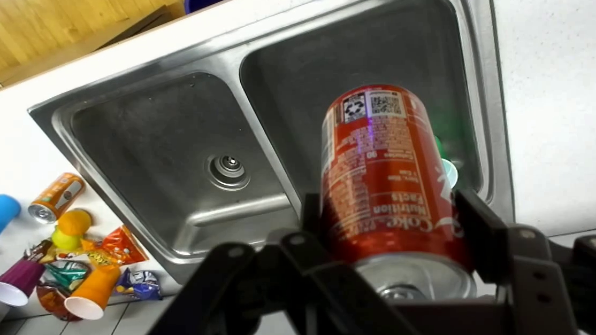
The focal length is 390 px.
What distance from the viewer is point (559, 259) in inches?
4.53

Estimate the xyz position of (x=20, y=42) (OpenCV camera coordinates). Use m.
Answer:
(-1.247, -0.562, 1.835)

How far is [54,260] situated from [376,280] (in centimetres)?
110.0

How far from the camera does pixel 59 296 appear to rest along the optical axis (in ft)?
3.592

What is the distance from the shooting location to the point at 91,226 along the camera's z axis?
38.50 inches

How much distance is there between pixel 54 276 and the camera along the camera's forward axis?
1.032 meters

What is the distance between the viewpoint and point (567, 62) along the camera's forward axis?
0.543 metres

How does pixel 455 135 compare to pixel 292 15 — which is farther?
pixel 455 135

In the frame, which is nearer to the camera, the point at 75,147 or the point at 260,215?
the point at 75,147

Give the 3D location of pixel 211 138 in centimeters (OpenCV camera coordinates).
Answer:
(-19.8, -6.6, 90.6)

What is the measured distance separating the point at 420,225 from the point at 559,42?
54.7 cm

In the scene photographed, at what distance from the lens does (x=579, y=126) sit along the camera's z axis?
23.65 inches

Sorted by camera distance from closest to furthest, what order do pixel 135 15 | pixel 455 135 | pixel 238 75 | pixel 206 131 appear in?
pixel 238 75 → pixel 455 135 → pixel 206 131 → pixel 135 15

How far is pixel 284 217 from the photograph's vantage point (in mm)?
927

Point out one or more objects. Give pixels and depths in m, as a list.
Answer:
- yellow wood-look floor (29, 25): 1.778 m

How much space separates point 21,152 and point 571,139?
1.047 meters

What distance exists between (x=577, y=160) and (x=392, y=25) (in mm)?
386

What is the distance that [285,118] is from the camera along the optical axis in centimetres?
81.3
